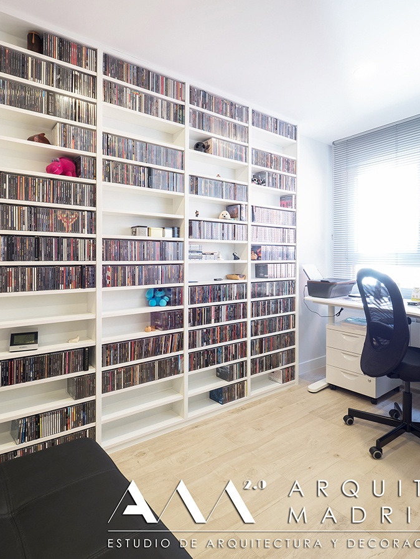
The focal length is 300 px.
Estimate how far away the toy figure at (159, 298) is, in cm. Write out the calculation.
Edges: (145, 295), (170, 295)
Physical size ≈ 17.3 cm
Size in pixels = 170 - 145 = 25 px
Distance = focal length * physical size / size in pixels = 300 * 17.3 / 25 = 207.6 cm
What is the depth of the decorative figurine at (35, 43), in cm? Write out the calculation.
Edges: (34, 31), (34, 51)
Physical size ≈ 11.4 cm
Size in pixels = 51 - 31 = 20 px
Distance = focal length * physical size / size in pixels = 300 * 11.4 / 20 = 171.0 cm
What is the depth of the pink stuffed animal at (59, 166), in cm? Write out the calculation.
Edges: (45, 167), (76, 172)
Physical size ≈ 17.5 cm
Size in pixels = sqrt((76 - 45)^2 + (172 - 167)^2) = 31 px
Distance = focal length * physical size / size in pixels = 300 * 17.5 / 31 = 169.4 cm
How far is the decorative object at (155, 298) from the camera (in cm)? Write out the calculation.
Edges: (146, 297), (169, 297)
Physical size ≈ 16.2 cm
Size in pixels = 169 - 146 = 23 px
Distance = focal length * physical size / size in pixels = 300 * 16.2 / 23 = 211.3 cm
